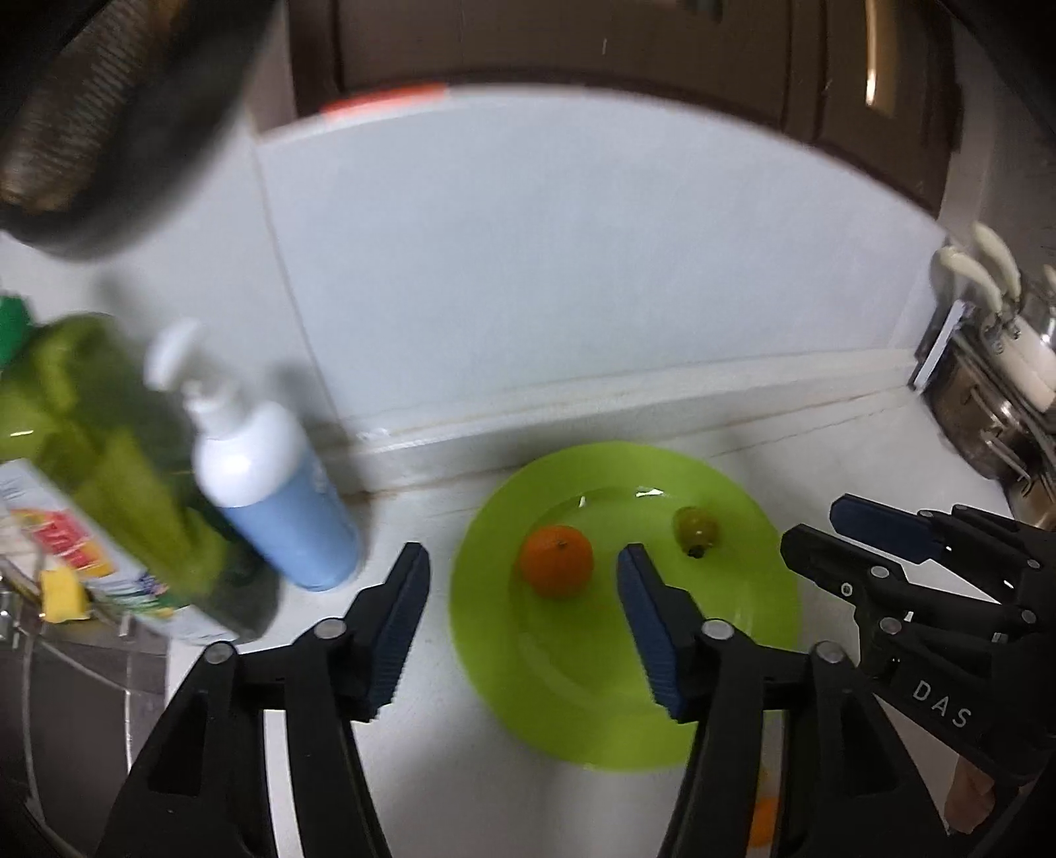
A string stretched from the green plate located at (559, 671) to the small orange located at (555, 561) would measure 64 millimeters.
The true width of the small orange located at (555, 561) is 42 millimeters.
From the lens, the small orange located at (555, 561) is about 216 millimeters away.
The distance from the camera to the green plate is 200 millimeters.
